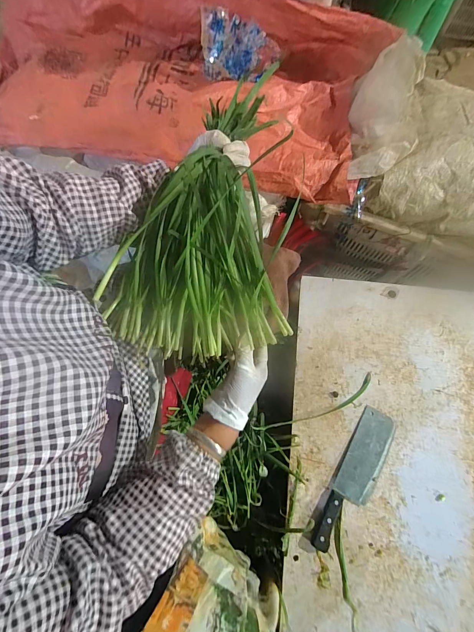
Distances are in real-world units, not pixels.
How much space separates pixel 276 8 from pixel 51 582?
102.3 cm

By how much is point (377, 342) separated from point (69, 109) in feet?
2.766

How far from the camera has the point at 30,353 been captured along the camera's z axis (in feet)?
0.721

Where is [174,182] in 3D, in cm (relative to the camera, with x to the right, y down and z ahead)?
(-8.4, -17.9, 40.9)

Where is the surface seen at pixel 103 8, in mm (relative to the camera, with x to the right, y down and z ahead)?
(-307, -704, 713)

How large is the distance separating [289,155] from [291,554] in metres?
0.772

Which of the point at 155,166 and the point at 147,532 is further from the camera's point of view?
the point at 155,166

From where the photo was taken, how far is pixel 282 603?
1.559 ft

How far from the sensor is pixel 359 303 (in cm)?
66.2

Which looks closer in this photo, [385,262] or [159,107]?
[159,107]

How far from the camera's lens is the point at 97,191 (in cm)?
41.3

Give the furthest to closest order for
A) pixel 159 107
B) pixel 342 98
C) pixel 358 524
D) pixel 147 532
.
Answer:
1. pixel 342 98
2. pixel 159 107
3. pixel 358 524
4. pixel 147 532

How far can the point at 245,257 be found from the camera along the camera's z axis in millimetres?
414

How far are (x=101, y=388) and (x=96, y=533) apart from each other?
184 mm

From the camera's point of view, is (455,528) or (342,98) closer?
(455,528)

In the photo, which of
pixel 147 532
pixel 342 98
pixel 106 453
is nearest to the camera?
pixel 147 532

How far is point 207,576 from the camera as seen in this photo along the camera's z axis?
40.3 centimetres

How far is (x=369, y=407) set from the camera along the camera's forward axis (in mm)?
581

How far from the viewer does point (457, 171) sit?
0.624m

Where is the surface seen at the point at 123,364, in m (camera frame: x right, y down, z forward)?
(-0.172, 0.076, 0.447)

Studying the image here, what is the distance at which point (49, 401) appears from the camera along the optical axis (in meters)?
0.234

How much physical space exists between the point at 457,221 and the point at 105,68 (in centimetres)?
85.3

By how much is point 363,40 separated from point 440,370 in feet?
2.522
